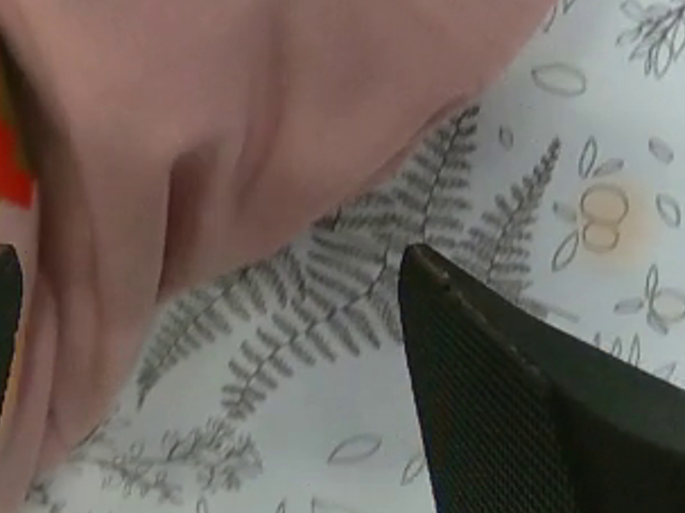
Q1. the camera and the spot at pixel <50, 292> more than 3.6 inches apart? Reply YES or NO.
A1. YES

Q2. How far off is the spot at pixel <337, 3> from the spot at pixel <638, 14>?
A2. 2.3 inches

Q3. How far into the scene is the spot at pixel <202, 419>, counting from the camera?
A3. 8.2 inches

